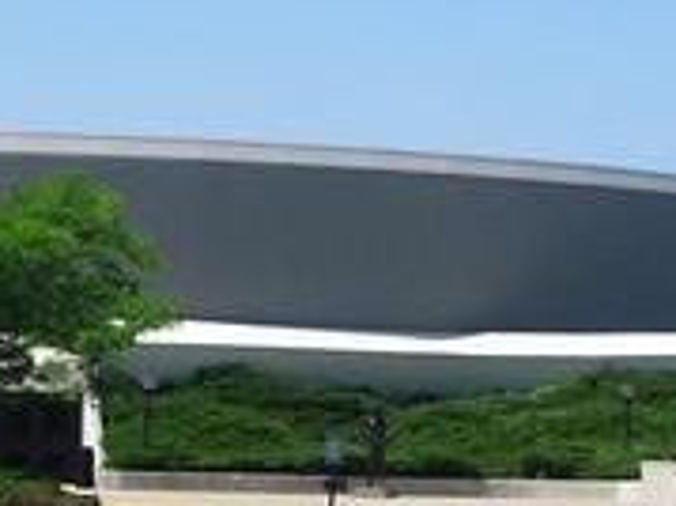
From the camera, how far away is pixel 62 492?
5006 cm

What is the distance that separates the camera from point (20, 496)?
48.5m

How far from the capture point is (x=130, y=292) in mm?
65273

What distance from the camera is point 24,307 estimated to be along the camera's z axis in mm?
62366

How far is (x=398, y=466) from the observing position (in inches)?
2941

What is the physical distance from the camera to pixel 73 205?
66.0 m

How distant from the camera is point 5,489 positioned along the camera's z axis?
48.6m

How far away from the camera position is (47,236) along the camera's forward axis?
6278 centimetres
